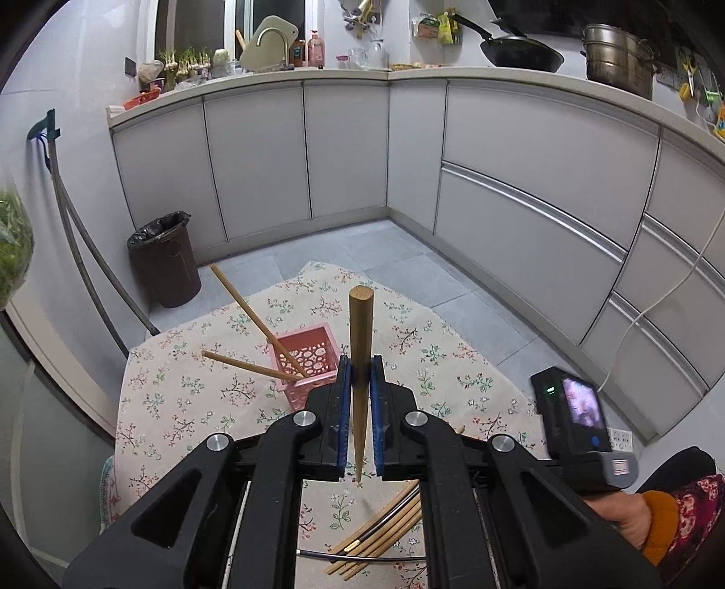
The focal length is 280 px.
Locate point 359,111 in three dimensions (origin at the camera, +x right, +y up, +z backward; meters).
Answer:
(-0.013, 0.815, -1.042)

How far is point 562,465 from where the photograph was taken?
0.123 m

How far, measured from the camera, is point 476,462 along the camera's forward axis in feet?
0.205

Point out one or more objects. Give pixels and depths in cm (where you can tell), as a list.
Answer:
- pink perforated holder (304, 362)
- bin (166, 258): 79.2 cm
- wooden chopstick (361, 330): 10.2 cm

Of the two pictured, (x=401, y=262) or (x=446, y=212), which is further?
(x=401, y=262)

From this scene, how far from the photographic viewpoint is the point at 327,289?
535mm

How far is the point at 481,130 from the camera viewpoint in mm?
718

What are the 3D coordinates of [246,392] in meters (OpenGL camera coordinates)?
(-0.168, -0.139, -0.362)

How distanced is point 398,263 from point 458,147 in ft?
1.701

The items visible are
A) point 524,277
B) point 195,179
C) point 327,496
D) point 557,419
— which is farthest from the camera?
point 195,179

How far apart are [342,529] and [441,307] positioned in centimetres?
77.6

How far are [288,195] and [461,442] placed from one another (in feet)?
4.047

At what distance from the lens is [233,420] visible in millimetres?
327

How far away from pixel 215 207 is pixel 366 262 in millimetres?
686

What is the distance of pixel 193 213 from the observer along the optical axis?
38.39 inches

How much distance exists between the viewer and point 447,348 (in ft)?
1.423

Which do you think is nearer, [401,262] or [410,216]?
[401,262]

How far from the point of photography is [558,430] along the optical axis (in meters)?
0.145
